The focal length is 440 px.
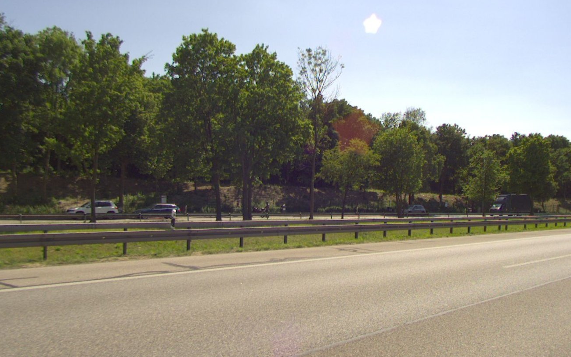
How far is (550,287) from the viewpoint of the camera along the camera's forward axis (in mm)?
7855

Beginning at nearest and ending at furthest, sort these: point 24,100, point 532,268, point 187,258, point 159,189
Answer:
point 532,268
point 187,258
point 24,100
point 159,189

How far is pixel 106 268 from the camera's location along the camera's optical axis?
32.5ft

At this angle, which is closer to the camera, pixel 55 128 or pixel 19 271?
pixel 19 271

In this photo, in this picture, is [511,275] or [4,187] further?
[4,187]

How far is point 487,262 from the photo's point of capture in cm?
1148

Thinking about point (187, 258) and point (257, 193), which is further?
point (257, 193)

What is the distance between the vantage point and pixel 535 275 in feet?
30.4

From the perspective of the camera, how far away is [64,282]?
8076 mm

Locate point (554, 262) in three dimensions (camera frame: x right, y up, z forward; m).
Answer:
(7.23, -2.18, 11.54)

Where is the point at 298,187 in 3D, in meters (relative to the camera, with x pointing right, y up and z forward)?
(2.30, -1.56, 74.52)

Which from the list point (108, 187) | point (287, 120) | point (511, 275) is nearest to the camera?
point (511, 275)

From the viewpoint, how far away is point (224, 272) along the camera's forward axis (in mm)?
9445

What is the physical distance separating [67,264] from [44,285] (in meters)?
2.96

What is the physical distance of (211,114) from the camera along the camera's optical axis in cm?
2814

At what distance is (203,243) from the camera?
16.5 metres

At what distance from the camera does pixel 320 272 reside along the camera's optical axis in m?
9.40

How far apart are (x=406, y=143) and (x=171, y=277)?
110 feet

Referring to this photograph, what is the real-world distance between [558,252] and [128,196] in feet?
164

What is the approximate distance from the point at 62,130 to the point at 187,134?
942 centimetres

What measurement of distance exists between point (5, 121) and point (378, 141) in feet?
116

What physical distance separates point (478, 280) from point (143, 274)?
6802 mm

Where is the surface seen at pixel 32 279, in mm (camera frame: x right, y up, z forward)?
(-4857, -1876, 8300)
